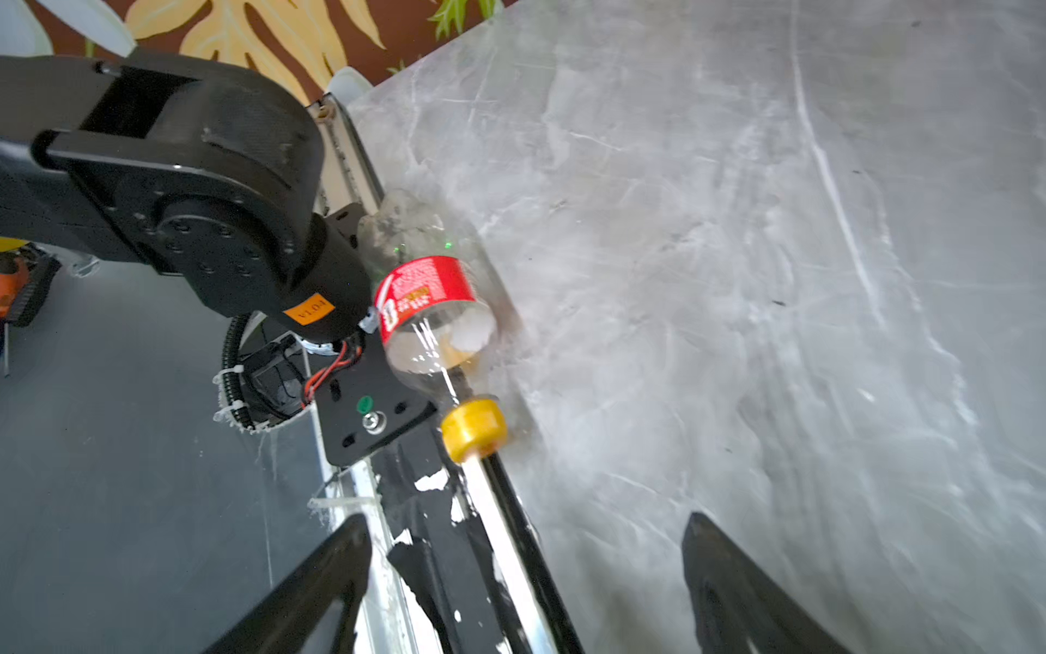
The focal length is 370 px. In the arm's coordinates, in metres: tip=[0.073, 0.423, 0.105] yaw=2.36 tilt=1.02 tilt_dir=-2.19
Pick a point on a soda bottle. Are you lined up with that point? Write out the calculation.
Soda bottle: at (437, 323)
Where the gripper would land if it went straight down: (569, 542)
Error right in the image ≈ -0.054 m
Error up in the image ≈ 0.093 m
Image right, in the arm's axes = (cos(yaw), sin(yaw)) = (cos(2.36), sin(2.36)) = (-0.710, 0.704)
Image up, in the arm's axes = (-sin(yaw), cos(yaw)) = (-0.704, -0.710)
Move = error right × image right + error up × image up = -0.054 × (-0.710, 0.704) + 0.093 × (-0.704, -0.710) = (-0.027, -0.104) m
Target = tip + move = (0.073, 0.423) + (-0.027, -0.104) = (0.046, 0.319) m
Distance to move = √((-0.027)² + (-0.104)²) = 0.107 m
Lined up (within 0.02 m)? 0.107 ≥ 0.02, so no
